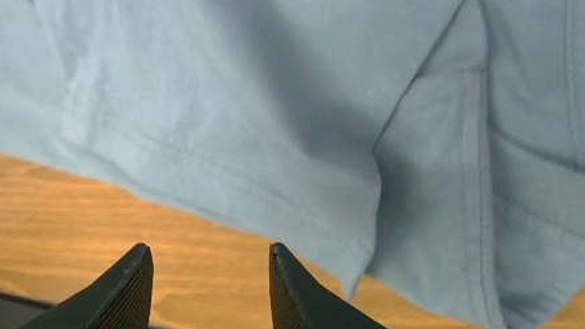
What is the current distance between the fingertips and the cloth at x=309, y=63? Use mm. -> 103
